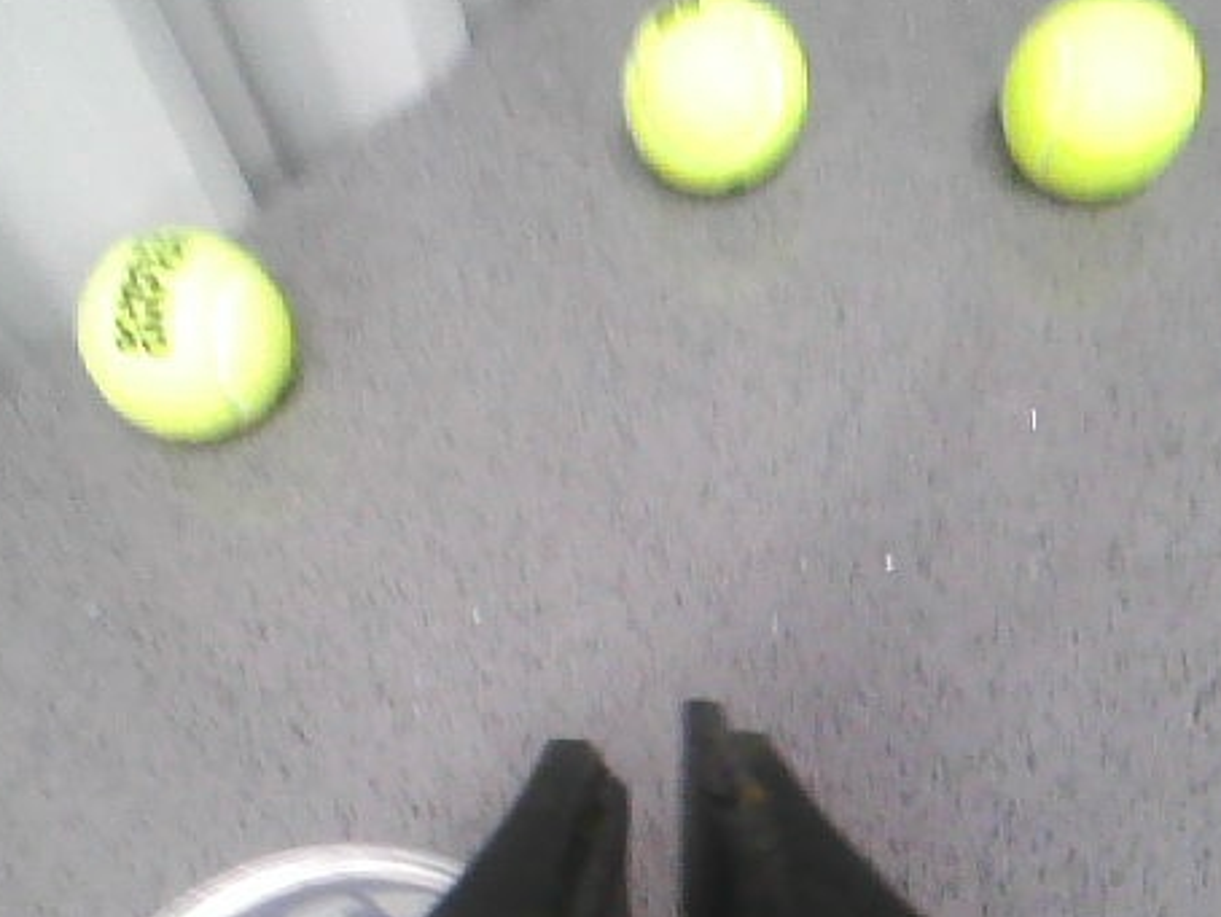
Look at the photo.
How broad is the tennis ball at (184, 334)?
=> 7.3 cm.
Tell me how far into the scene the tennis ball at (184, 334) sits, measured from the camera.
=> 44.0 cm.
